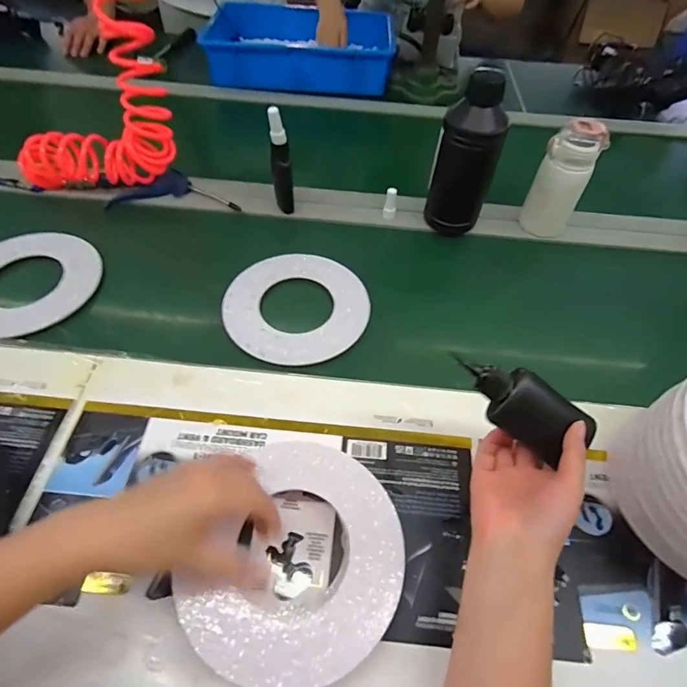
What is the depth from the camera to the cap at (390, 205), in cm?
69.7
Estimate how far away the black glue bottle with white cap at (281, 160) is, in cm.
64.8
